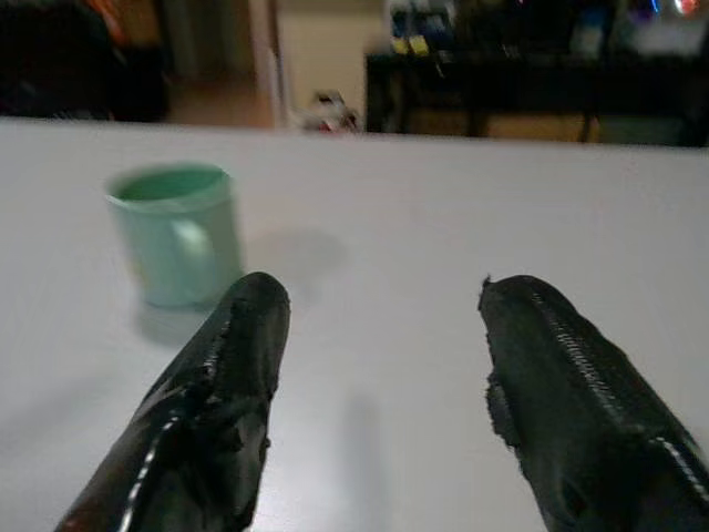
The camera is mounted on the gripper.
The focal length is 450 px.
please estimate depth for the surface at (x=565, y=358)
[A] 18 cm [B] 11 cm [C] 7 cm
=> C
Is the distance from the camera to the surface at (x=167, y=304) smaller than the distance from the camera to the surface at (x=535, y=324)?
[A] Yes [B] No
=> B
Of the surface at (x=164, y=212) and the surface at (x=256, y=288), which sits deeper in the scene?
[A] the surface at (x=164, y=212) [B] the surface at (x=256, y=288)
=> A
For this image, determine the depth of the surface at (x=216, y=216).
[A] 44 cm [B] 64 cm [C] 94 cm [D] 30 cm
=> D
Along the viewing direction, how far away is the surface at (x=264, y=440)?
[A] 3 cm [B] 5 cm [C] 7 cm [D] 2 cm
=> C
